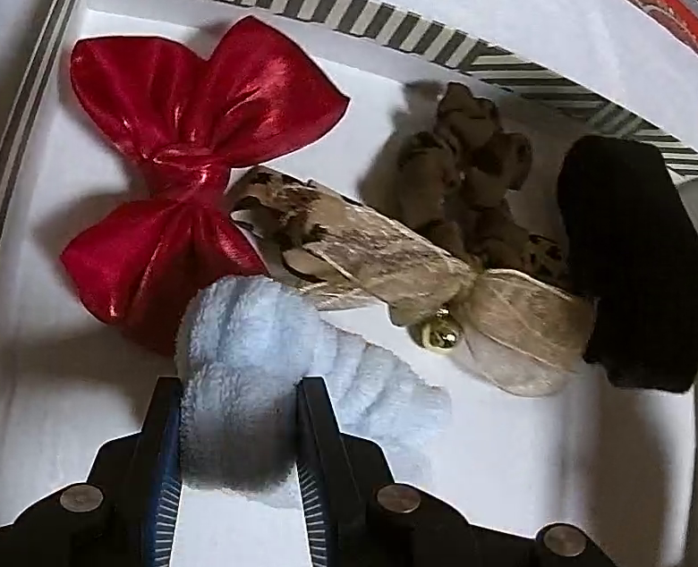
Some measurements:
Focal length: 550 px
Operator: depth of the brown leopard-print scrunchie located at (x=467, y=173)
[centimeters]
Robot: Estimated at 18.8 centimeters.
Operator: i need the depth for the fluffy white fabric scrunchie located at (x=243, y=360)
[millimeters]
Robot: I'd estimate 115 millimeters.
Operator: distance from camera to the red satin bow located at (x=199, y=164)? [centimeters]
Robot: Close to 14.5 centimeters.
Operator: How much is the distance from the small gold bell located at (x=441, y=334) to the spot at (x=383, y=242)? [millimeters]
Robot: My estimate is 44 millimeters.
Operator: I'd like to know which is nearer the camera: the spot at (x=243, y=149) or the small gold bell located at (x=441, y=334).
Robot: the spot at (x=243, y=149)
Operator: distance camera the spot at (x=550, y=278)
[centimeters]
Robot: Close to 20.2 centimeters.
